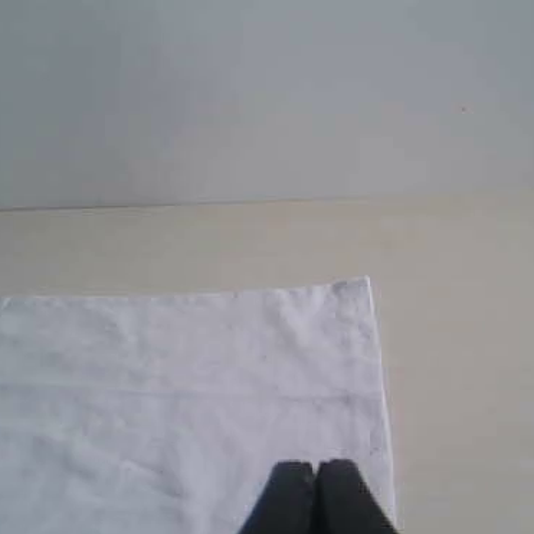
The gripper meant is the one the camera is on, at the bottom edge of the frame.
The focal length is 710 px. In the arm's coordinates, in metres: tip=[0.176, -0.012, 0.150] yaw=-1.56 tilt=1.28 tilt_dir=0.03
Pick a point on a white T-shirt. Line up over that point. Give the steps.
White T-shirt: pixel (98, 432)
Spot straight below the gripper: below the picture
Offset right in the picture: about -0.135 m
Offset up in the picture: about 0.214 m
Picture right, in the arm's axes = (cos(yaw), sin(yaw)) = (cos(-1.56), sin(-1.56)) = (0.011, -1.000)
Picture up, in the arm's axes = (-sin(yaw), cos(yaw)) = (1.000, 0.011)
Move = offset right * picture right + offset up * picture up = -0.135 * (0.011, -1.000) + 0.214 * (1.000, 0.011) = (0.213, 0.137) m
New position = tip + move = (0.176, -0.012) + (0.213, 0.137) = (0.389, 0.125) m
Length of the move = sqrt(0.213^2 + 0.137^2) = 0.253 m
Lined up already (within 0.02 m)? 0.253 >= 0.02, so no
